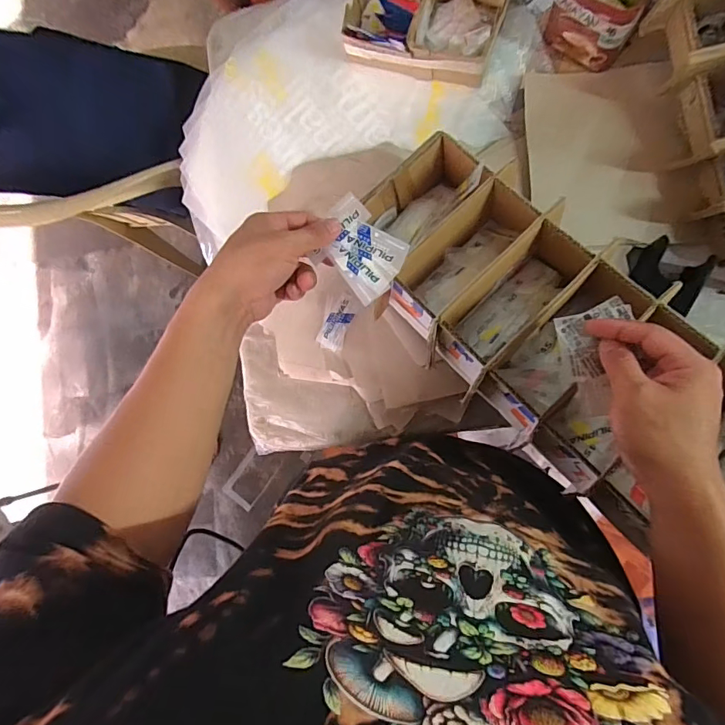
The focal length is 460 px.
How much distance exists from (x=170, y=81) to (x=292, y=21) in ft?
0.810

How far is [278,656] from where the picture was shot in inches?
7.19

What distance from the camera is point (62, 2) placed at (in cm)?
160.6

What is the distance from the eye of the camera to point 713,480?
304 mm

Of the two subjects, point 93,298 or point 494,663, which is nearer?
point 494,663

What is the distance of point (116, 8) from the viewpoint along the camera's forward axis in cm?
158.0

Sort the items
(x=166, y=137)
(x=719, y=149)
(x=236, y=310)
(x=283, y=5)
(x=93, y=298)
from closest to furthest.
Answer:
(x=236, y=310) → (x=719, y=149) → (x=283, y=5) → (x=166, y=137) → (x=93, y=298)

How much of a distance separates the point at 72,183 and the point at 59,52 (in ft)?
0.584

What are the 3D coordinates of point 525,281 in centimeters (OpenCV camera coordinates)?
(17.6, -8.8, 49.6)

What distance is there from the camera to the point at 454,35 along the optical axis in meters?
0.554

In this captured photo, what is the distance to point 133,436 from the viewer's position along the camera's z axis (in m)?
0.338

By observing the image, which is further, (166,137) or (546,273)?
(166,137)

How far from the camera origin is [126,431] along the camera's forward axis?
336 millimetres

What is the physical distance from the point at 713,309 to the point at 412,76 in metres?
0.450

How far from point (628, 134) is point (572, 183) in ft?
0.258

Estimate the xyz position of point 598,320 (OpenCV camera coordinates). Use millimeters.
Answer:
(186, -33, 363)

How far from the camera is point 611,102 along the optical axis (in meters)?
0.530

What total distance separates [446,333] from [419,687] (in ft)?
1.000

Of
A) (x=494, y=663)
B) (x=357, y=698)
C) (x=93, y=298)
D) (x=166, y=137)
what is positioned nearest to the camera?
(x=357, y=698)

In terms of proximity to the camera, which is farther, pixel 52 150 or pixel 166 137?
pixel 166 137

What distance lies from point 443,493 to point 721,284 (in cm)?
41.3

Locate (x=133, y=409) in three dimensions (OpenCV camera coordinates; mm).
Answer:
(-168, 35, 340)

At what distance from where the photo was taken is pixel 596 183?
525mm
